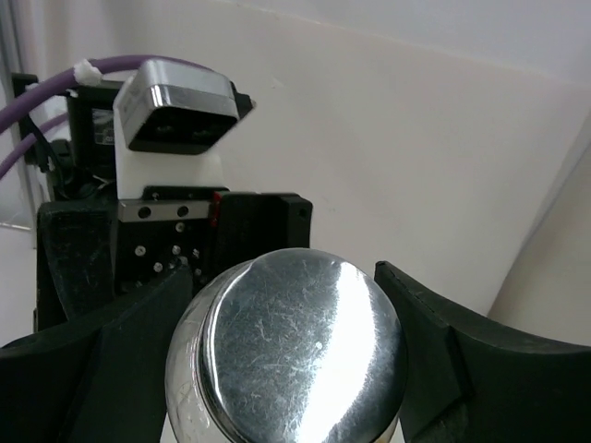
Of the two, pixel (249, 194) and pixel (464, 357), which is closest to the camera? pixel (464, 357)
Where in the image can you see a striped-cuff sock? I don't see any striped-cuff sock in this image.
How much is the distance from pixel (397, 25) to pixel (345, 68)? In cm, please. roughly 10.9 cm
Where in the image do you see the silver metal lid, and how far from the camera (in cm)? (299, 356), 9.8 cm
